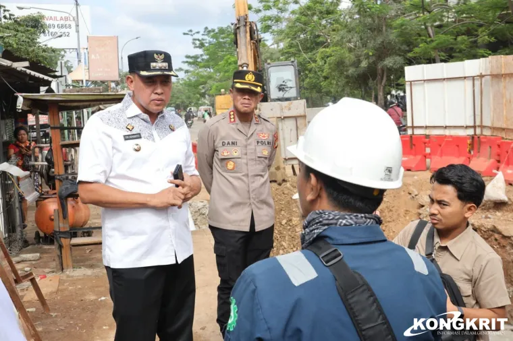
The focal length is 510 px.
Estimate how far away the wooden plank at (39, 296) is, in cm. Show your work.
Endpoints: (31, 277), (48, 312)
Actual size ≈ 35.3 cm
Apparent size = √((48 − 31)² + (312 − 277)²) = 39 px
Depth = focal length × actual size / apparent size = 510 × 35.3 / 39 = 461.6 cm
